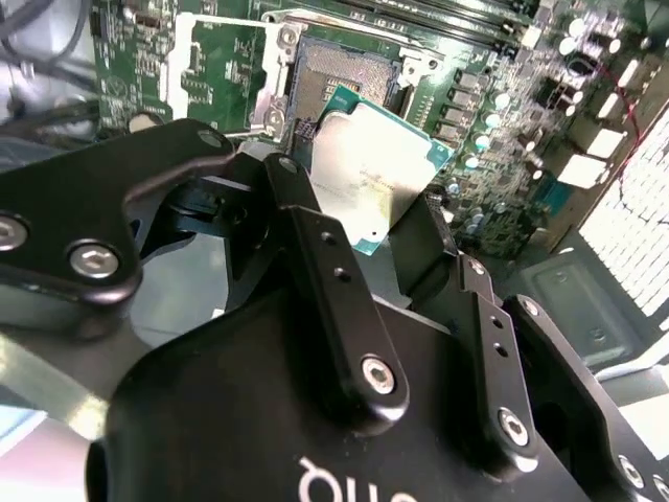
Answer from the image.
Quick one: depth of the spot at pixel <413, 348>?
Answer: Approx. 8.8 cm.
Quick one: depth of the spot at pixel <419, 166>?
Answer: Approx. 14.9 cm.
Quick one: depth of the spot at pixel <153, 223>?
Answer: Approx. 10.2 cm.
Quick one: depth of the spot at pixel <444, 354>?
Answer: Approx. 9.2 cm.
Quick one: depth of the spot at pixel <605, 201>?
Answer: Approx. 24.3 cm.
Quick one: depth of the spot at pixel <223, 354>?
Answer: Approx. 6.5 cm.
